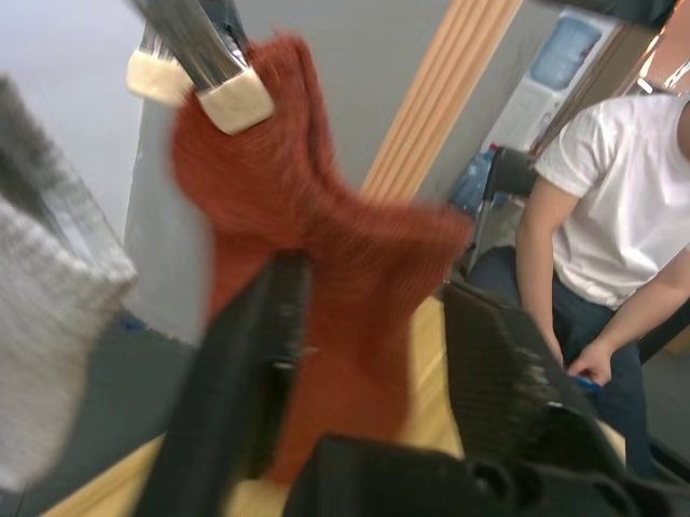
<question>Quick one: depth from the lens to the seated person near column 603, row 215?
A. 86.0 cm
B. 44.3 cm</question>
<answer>A</answer>
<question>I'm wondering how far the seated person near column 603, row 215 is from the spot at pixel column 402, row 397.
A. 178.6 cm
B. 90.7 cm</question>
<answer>B</answer>
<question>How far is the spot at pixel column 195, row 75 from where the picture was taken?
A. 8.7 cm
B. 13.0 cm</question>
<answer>A</answer>
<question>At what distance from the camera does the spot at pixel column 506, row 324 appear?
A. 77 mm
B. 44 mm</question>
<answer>A</answer>
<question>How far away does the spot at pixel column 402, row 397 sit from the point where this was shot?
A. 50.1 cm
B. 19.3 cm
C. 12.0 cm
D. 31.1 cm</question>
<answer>C</answer>
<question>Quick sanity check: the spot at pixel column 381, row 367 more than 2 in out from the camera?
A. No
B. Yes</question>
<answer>B</answer>
